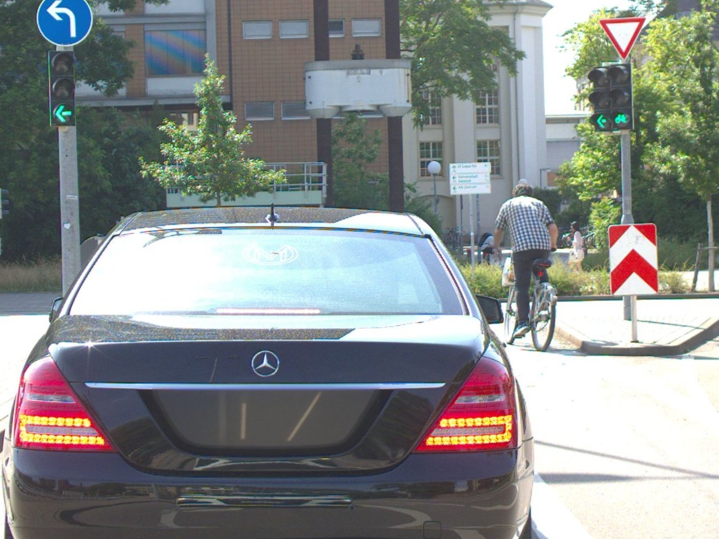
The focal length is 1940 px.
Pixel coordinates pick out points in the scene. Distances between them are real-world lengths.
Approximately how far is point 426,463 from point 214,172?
43239mm

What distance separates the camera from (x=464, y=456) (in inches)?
238

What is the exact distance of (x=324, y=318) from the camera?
6439 millimetres

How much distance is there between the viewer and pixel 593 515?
9.84 metres

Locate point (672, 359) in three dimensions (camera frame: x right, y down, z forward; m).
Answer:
(3.20, 0.91, 19.86)

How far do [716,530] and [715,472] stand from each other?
6.98 ft

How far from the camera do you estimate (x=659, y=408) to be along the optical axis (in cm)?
1513

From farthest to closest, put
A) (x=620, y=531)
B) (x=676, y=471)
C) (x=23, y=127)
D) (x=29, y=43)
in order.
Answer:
(x=29, y=43) → (x=23, y=127) → (x=676, y=471) → (x=620, y=531)

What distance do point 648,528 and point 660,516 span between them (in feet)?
1.14

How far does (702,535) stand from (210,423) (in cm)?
389

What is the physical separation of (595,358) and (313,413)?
14348mm

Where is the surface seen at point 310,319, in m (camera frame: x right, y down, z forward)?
(-0.17, 0.17, 6.49)

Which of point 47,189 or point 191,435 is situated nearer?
point 191,435

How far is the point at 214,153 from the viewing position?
4802 cm

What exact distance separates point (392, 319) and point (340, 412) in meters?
0.53

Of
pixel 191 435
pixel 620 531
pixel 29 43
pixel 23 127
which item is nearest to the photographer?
pixel 191 435

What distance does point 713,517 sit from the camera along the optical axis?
988cm

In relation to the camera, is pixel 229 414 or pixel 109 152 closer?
pixel 229 414

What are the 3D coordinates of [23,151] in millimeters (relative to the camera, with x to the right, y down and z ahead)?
(-10464, -3633, 60137)

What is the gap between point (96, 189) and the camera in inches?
2435

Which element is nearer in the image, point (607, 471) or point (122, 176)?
point (607, 471)

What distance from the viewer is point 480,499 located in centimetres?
606

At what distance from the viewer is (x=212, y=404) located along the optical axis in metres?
6.08
